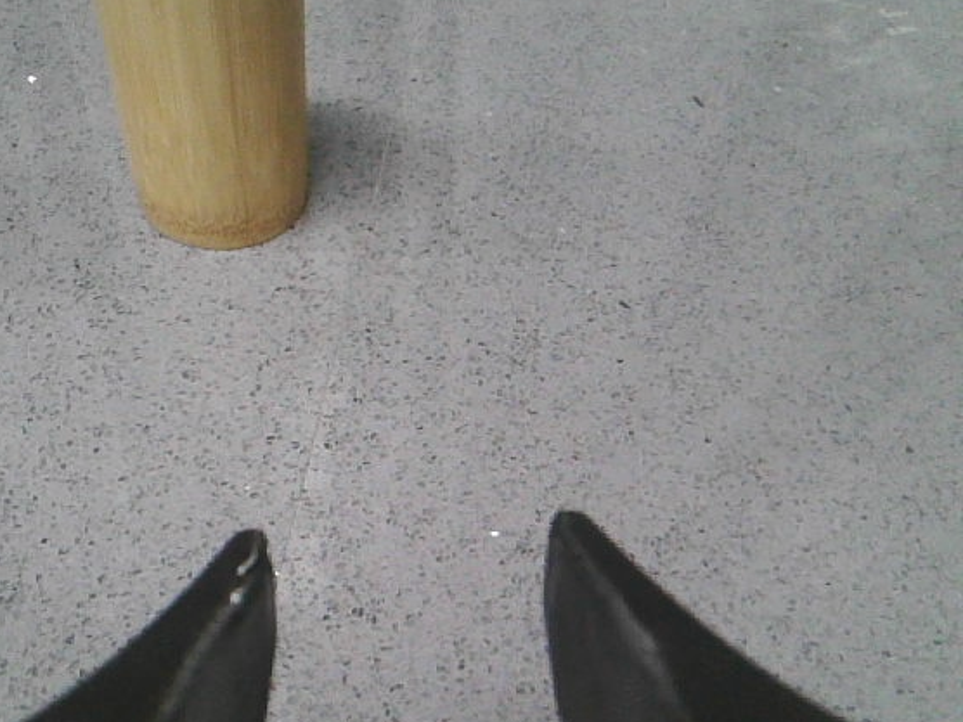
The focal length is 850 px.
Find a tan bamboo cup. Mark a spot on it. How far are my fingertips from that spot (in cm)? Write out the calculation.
Where the fingertips would meet: at (425, 586), depth: about 11.7 cm
Tan bamboo cup: at (203, 33), depth: about 30.3 cm
Forward = object depth - fingertip depth = 30.3 - 11.7 = 18.6 cm
Right of the fingertips: about -7.3 cm
Down from the fingertips: about -14.4 cm
Total distance = sqrt(forward^2 + right^2 + down^2) = sqrt(18.6^2 + (-7.3)^2 + (-14.4)^2) = 24.6 cm
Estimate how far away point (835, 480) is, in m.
0.334
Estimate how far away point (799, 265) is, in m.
0.410
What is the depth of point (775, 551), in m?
0.313
